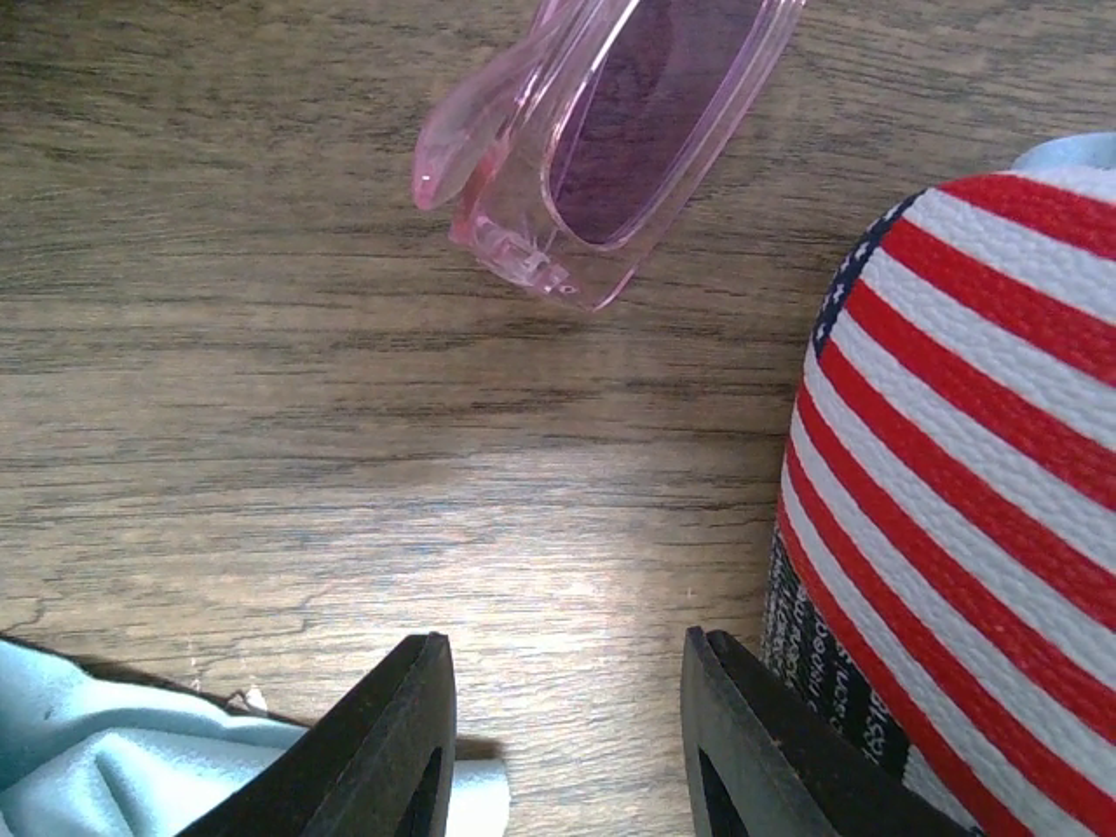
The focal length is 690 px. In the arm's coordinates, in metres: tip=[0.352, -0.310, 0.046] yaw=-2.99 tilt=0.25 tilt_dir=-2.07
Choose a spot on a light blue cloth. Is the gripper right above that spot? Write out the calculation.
Light blue cloth: pixel (102, 759)
Going straight down, the gripper lands at: (539, 562)
Error right in the picture ~ -0.079 m
Error up in the picture ~ -0.030 m
Picture right, in the arm's axes = (cos(yaw), sin(yaw)) = (cos(-2.99), sin(-2.99)) = (-0.989, -0.151)
Picture up, in the arm's axes = (-sin(yaw), cos(yaw)) = (0.151, -0.989)
Move = error right * picture right + error up * picture up = -0.079 * (-0.989, -0.151) + (-0.030) * (0.151, -0.989) = (0.074, 0.042) m
Target = tip + move = (0.352, -0.310) + (0.074, 0.042) = (0.426, -0.268) m
Distance to move = sqrt(0.074**2 + 0.042**2) = 0.085 m
Lined up (within 0.02 m)? 0.085 >= 0.02, so no
